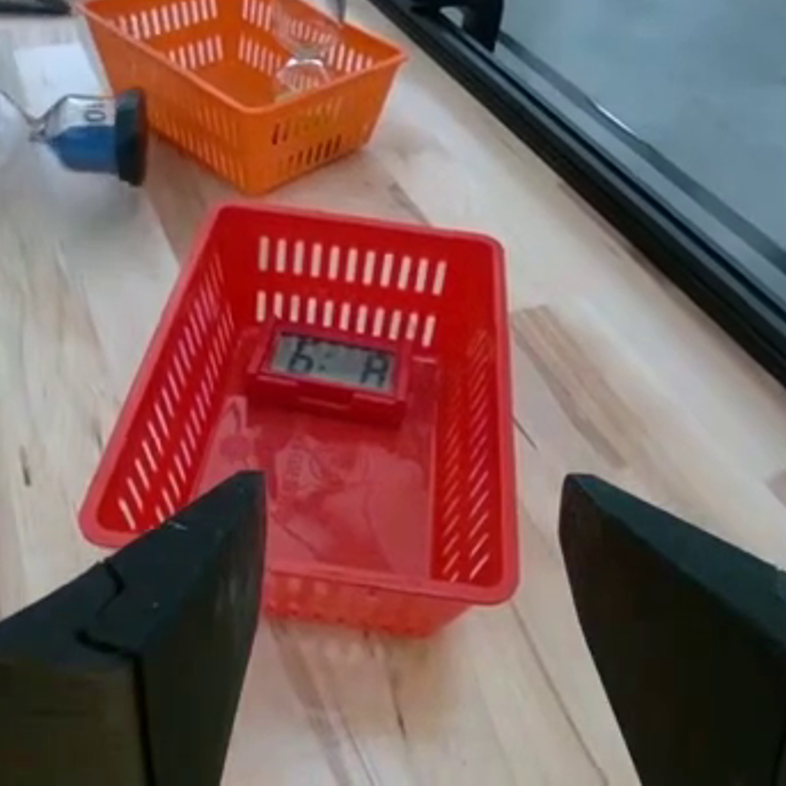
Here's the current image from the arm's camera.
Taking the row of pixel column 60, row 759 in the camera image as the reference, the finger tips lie above it.
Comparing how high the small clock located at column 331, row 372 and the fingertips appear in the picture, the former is higher.
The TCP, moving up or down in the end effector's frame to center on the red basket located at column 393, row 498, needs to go 3 in down.
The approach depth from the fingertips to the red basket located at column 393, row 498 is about 6 in.
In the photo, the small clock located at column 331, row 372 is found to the left of the gripper.
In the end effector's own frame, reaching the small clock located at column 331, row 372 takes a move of 1 in to the left, 2 in down and 7 in forward.
